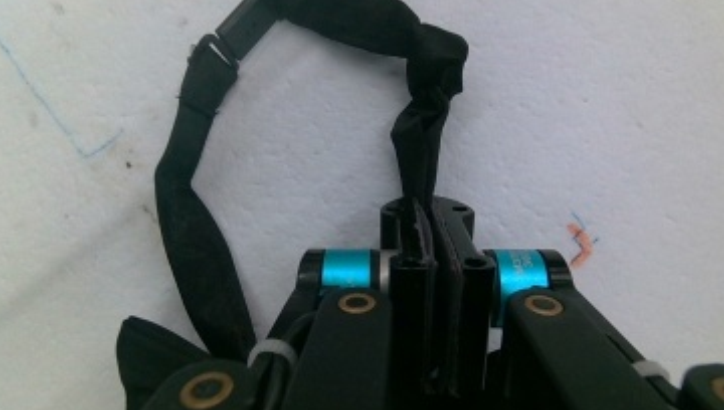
what's the real distance the black fabric strap located at (179, 185) to pixel (173, 342)
Answer in inches. Format: JSON
Answer: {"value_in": 2}
please estimate depth for the black fabric strap located at (179, 185)
Answer in inches. Format: JSON
Answer: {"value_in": 5}
In terms of distance from the camera, does pixel (310, 133) exceed pixel (610, 336)? Format: JSON
Answer: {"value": true}
Depth to pixel (636, 17), please. Answer in inches. Format: JSON
Answer: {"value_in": 5}
